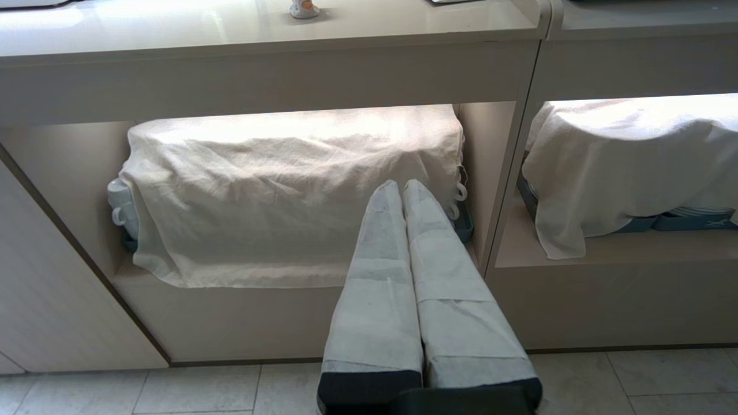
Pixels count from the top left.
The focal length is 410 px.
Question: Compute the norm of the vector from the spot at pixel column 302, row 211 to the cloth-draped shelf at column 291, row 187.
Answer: Approximately 56 millimetres.

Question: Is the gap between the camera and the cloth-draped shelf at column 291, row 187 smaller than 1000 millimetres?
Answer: Yep.

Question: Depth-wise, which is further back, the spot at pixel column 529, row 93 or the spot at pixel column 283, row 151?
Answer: The spot at pixel column 283, row 151.

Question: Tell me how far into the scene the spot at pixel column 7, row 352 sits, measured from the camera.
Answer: Approximately 1036 millimetres.

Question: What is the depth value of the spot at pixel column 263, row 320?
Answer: Approximately 982 millimetres.

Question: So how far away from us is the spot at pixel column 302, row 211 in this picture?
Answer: Approximately 852 millimetres.

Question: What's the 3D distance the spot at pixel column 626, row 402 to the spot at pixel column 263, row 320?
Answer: Approximately 965 millimetres.

